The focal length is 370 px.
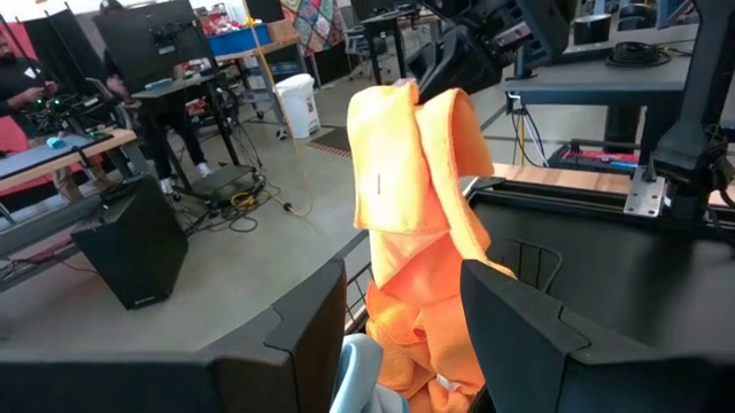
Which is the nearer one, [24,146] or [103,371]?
[103,371]

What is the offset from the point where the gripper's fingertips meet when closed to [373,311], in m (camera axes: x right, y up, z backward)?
(-0.006, -0.111, -0.369)

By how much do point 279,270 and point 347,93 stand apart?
391.4 centimetres

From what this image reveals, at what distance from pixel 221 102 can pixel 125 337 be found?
197.0 cm

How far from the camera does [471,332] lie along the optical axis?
97 millimetres

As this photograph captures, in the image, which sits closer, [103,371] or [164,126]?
[103,371]

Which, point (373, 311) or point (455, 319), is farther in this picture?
point (373, 311)

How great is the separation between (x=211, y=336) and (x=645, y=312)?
6.192ft

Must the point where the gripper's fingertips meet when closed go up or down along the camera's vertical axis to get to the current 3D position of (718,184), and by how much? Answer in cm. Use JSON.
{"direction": "up", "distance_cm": 6.0}

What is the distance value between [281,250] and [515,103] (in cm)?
176.2

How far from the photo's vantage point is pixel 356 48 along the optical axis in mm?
6104

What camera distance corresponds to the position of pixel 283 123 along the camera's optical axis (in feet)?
15.265

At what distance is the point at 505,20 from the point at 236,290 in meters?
2.182

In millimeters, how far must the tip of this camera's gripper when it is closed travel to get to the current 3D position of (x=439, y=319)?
307

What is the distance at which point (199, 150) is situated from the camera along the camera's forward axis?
3.286 m

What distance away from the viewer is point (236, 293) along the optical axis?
2.156 m

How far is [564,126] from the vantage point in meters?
2.960

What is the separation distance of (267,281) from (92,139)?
1.507 metres

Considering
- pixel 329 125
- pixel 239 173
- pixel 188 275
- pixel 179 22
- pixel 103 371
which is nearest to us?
pixel 103 371

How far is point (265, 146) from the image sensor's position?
4273mm

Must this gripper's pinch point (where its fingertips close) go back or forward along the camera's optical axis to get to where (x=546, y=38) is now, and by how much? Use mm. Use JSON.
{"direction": "forward", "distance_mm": 159}

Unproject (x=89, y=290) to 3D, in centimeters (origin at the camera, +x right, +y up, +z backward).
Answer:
(-187.5, -53.8, -244.9)

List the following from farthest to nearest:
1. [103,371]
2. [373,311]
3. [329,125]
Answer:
1. [329,125]
2. [373,311]
3. [103,371]

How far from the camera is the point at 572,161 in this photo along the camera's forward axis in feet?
5.911

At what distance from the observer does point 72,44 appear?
340.3cm

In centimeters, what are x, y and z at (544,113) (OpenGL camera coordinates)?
(154.9, 86.5, -329.7)

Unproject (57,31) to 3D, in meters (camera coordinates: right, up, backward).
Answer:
(-2.863, 1.636, -3.373)
